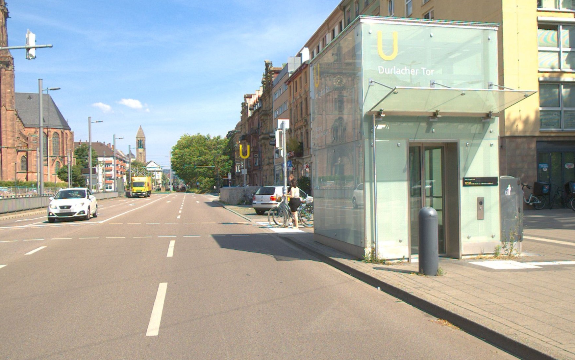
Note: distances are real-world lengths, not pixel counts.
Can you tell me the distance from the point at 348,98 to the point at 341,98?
1.25ft

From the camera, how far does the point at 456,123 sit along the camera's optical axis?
393 inches

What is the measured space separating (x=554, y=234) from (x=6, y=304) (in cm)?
1239

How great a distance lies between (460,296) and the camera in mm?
6486

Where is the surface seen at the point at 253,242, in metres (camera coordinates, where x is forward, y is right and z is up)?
(13.58, -0.87, -1.52)

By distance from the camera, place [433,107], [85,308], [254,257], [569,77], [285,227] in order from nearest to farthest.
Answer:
[85,308] → [433,107] → [254,257] → [285,227] → [569,77]

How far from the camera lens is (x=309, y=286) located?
25.5 feet

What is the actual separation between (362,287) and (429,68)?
4.33 metres

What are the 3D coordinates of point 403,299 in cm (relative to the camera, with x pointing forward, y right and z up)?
(704, 154, -151)

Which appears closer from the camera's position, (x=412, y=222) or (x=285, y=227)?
(x=412, y=222)

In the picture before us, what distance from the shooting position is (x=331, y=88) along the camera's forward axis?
37.2ft

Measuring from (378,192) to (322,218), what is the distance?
115 inches

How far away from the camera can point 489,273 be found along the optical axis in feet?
26.4

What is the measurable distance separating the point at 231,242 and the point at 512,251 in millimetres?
6694

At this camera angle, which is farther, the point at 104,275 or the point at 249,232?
the point at 249,232

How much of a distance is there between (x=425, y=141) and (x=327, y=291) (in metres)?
3.78

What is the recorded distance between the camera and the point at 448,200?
10.4 metres

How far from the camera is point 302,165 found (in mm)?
66669

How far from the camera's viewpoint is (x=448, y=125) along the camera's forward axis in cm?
994

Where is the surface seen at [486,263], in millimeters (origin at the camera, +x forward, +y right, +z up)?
(9228, 3474, -1397)

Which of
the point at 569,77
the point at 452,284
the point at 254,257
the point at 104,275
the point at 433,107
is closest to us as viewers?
the point at 452,284

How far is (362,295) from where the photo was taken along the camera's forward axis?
7086mm

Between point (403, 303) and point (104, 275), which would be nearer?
point (403, 303)
